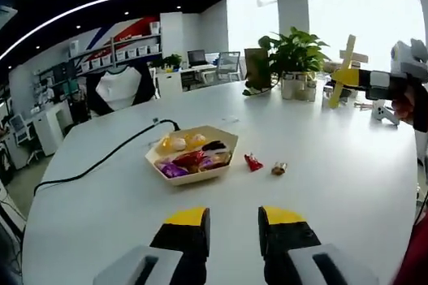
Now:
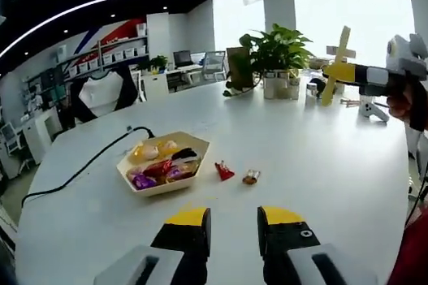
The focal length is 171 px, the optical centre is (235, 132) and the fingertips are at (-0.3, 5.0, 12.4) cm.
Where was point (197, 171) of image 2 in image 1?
[230, 161]
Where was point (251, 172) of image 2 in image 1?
[278, 164]
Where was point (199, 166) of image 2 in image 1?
[231, 157]
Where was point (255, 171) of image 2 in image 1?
[282, 163]
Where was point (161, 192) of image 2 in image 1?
[193, 180]
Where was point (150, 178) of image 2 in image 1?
[181, 167]
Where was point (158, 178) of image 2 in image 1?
[190, 167]
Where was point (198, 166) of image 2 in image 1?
[230, 156]
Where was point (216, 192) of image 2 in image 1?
[245, 182]
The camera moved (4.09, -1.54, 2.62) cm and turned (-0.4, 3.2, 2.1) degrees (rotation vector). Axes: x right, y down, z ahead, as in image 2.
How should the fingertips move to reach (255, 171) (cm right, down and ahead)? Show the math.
Same point in image 1: (282, 163)
Lens distortion: too large to triangulate
Depth ≈ 32.4 cm
Right of the camera ≈ 3.8 cm
Down from the camera ≈ 7.6 cm
Offset = (right, down, depth) - fingertips = (3.8, 7.6, 32.4) - (-0.3, 5.0, 12.4) = (4.1, 2.6, 20.0) cm
Between the fingers? no
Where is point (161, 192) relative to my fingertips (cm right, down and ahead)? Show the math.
Same point in image 1: (193, 180)
Lens distortion: too large to triangulate
Depth ≈ 26.9 cm
Right of the camera ≈ -13.2 cm
Down from the camera ≈ 10.6 cm
Offset = (right, down, depth) - fingertips = (-13.2, 10.6, 26.9) - (-0.3, 5.0, 12.4) = (-12.9, 5.6, 14.5) cm
Between the fingers? no
